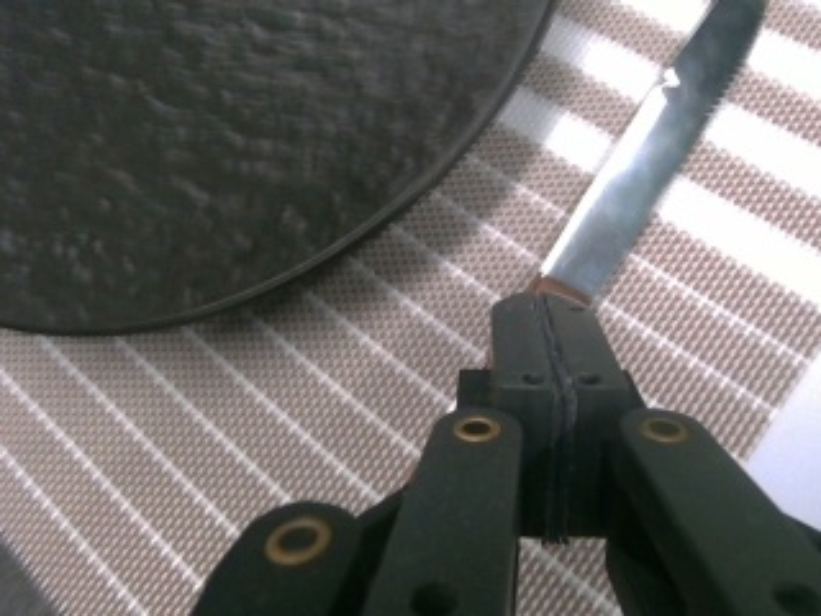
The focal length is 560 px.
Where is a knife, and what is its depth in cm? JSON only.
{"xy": [645, 155], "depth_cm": 13.3}
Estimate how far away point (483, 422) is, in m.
0.072
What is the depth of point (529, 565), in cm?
11.6
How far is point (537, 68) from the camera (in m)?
0.143
